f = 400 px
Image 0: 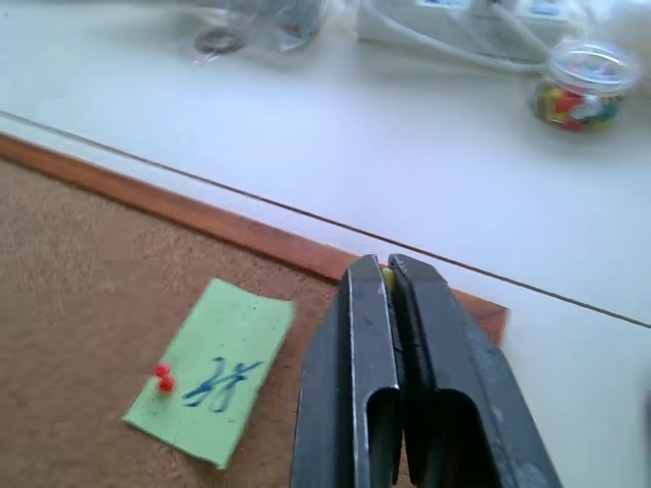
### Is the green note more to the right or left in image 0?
left

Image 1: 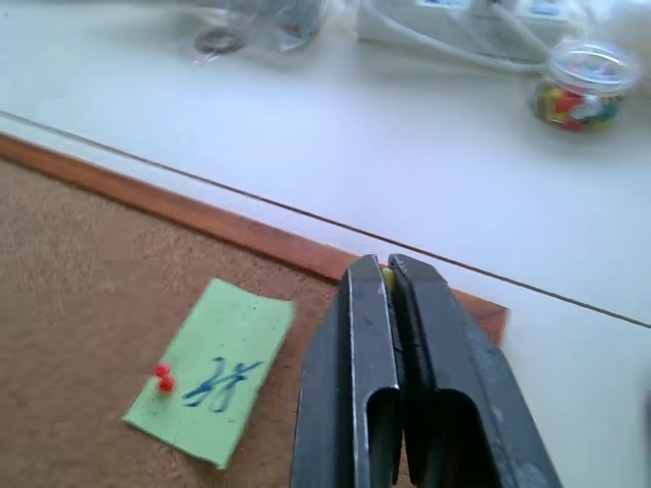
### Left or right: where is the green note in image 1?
left

